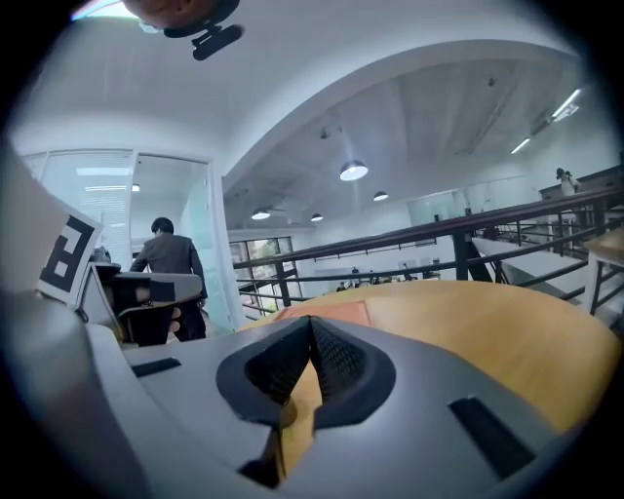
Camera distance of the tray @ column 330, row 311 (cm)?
36.1 cm
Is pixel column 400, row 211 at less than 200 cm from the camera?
no
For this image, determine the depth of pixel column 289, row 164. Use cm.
358.0 cm
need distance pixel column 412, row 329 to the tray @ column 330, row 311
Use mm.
211 mm
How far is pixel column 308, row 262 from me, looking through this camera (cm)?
730.6 cm
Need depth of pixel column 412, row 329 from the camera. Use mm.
285 mm
